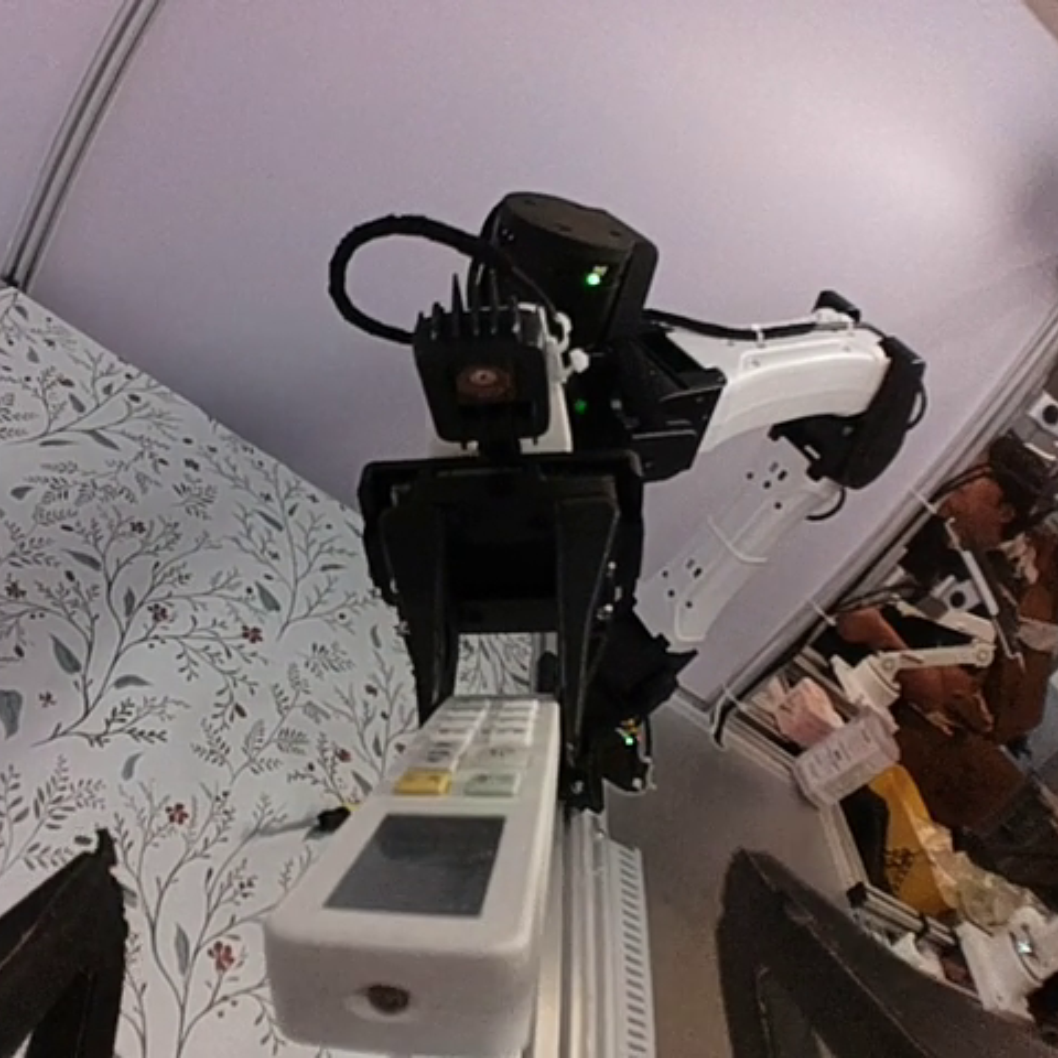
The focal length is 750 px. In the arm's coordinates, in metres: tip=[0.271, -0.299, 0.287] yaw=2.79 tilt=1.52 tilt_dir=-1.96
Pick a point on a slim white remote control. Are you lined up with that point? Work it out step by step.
Slim white remote control: pixel (404, 942)
Going straight down, the gripper lands at: (421, 900)
Error right in the image ≈ -0.005 m
Error up in the image ≈ -0.010 m
Image right, in the arm's axes = (cos(yaw), sin(yaw)) = (cos(2.79), sin(2.79)) = (-0.939, 0.344)
Image up, in the arm's axes = (-sin(yaw), cos(yaw)) = (-0.344, -0.939)
Move = error right * image right + error up * image up = -0.005 * (-0.939, 0.344) + (-0.010) * (-0.344, -0.939) = (0.008, 0.008) m
New position = tip + move = (0.271, -0.299) + (0.008, 0.008) = (0.279, -0.291) m
Length of the move = sqrt(0.008^2 + 0.008^2) = 0.011 m
Lined up (within 0.02 m)? 0.011 < 0.02, so yes
